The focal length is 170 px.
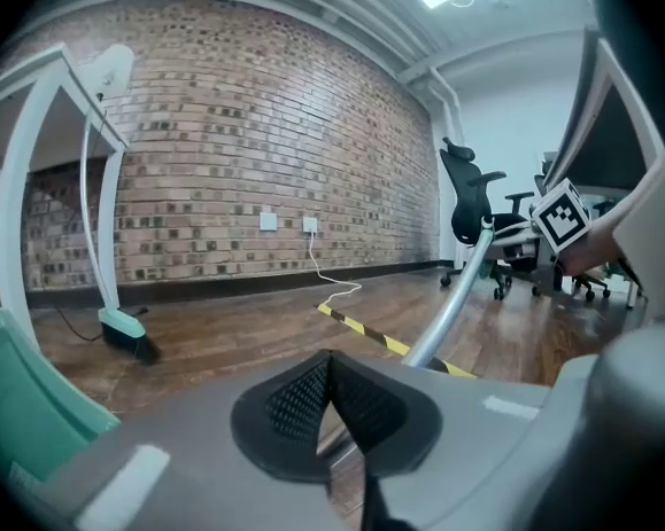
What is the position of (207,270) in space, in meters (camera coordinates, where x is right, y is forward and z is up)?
(-0.601, 0.722, -0.023)

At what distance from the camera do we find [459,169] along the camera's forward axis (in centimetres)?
105.9

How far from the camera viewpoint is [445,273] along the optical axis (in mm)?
1629

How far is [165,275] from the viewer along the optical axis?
607 mm

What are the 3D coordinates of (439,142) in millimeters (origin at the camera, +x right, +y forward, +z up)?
(1562, 1981, 1784)

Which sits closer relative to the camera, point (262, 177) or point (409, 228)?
point (262, 177)

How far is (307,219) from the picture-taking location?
1.009 meters

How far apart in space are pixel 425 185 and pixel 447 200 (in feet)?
1.614

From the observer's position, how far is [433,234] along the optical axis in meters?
2.041

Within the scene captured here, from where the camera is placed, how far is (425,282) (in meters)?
1.173

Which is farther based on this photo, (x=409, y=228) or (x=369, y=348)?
(x=409, y=228)

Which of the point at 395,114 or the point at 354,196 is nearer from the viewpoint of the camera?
the point at 354,196

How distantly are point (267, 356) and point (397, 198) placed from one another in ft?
5.367

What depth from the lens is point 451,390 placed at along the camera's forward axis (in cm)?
5.1

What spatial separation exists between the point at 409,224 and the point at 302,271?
1256 millimetres

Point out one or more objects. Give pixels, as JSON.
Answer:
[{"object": "metal shaft", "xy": [456, 299]}]

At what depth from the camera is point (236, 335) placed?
444 millimetres

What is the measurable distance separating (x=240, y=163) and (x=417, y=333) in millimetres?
1073
